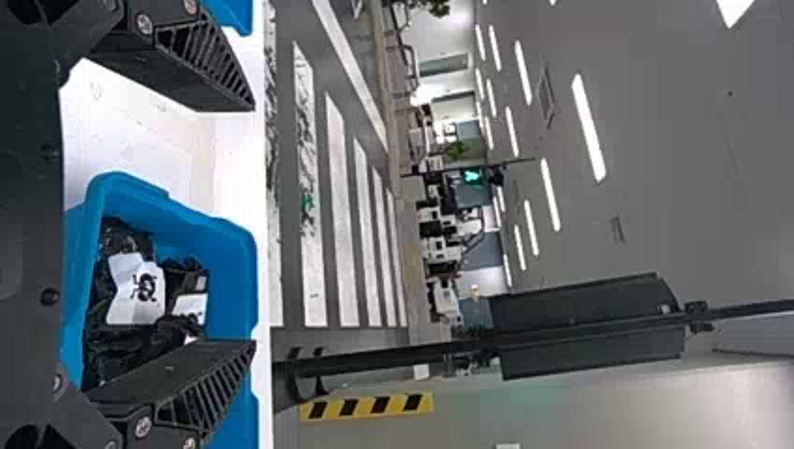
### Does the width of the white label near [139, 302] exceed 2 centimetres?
yes

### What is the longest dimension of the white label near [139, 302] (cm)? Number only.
6.3

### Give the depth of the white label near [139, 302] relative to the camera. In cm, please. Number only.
35.4

